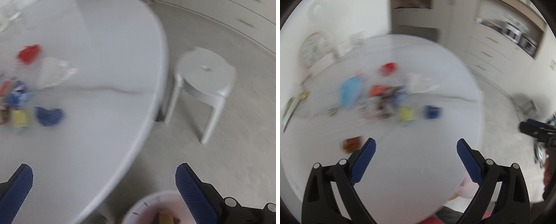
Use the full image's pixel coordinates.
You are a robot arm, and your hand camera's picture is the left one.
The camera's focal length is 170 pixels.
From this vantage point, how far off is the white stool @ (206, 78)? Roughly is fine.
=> around 73 cm
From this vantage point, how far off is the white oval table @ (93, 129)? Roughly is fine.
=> around 30 cm
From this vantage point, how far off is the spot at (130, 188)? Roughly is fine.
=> around 93 cm
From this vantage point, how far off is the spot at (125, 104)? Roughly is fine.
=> around 32 cm
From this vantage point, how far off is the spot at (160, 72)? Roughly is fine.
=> around 35 cm
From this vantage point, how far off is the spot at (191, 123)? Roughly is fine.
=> around 110 cm
